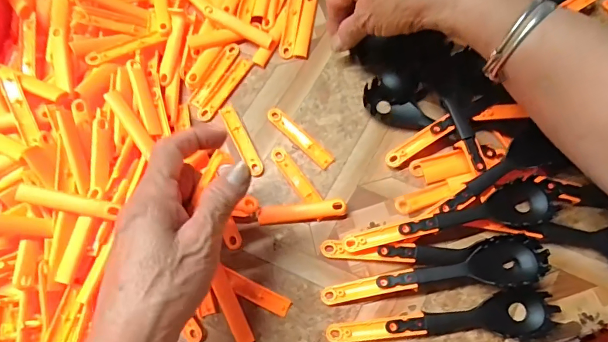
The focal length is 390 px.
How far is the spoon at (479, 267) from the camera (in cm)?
31.1
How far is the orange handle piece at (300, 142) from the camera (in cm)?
36.5
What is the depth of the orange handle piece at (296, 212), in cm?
33.9
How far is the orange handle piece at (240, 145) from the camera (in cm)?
36.6
